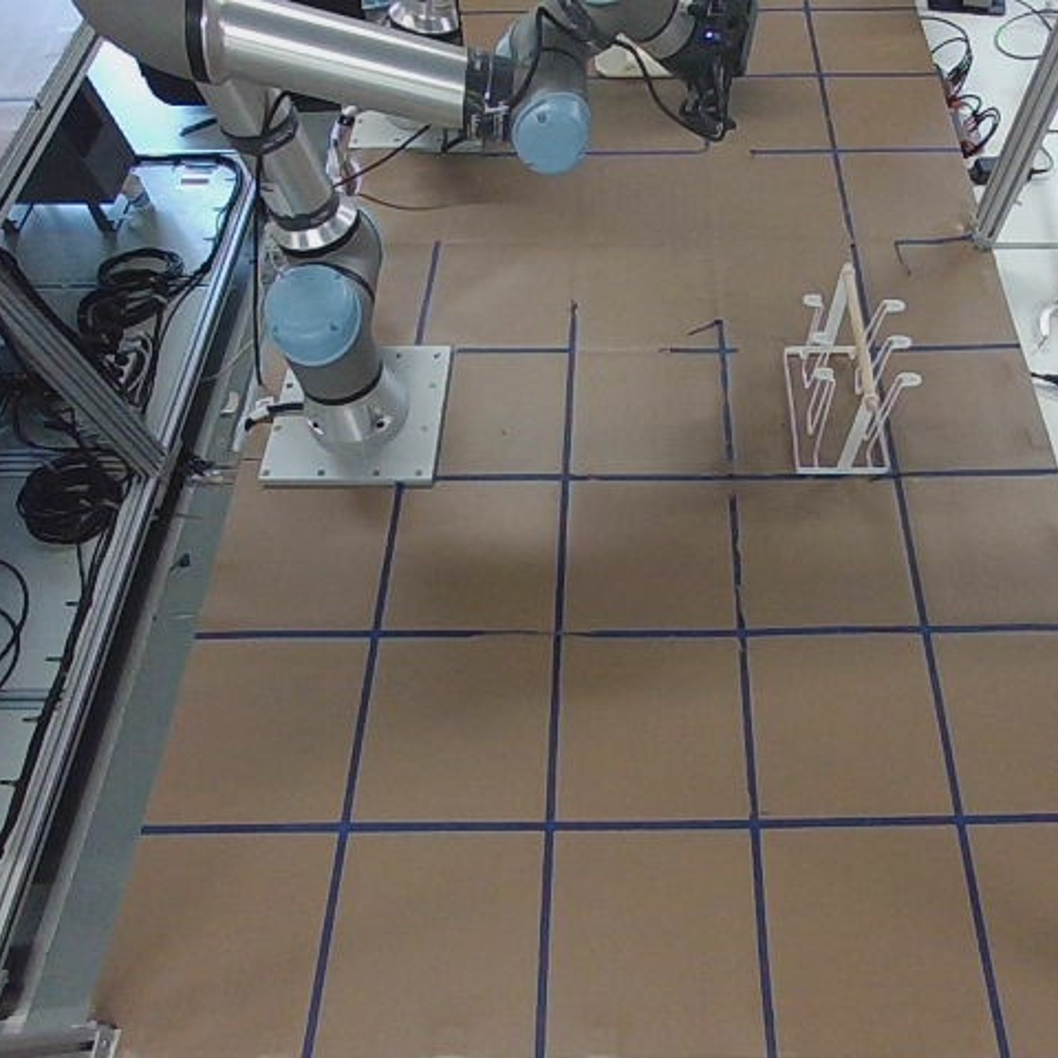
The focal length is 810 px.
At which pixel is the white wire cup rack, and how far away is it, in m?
(838, 400), 1.247 m
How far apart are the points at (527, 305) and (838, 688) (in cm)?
78.8
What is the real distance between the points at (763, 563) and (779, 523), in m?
0.069
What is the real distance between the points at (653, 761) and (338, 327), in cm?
66.7
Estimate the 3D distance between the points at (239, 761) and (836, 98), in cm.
156.7
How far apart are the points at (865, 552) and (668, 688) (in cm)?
33.2
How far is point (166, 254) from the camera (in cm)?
232.8
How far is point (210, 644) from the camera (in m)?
1.058
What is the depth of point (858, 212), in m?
1.451
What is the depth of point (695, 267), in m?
1.393
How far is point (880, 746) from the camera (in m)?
0.986
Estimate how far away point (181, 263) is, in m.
2.311
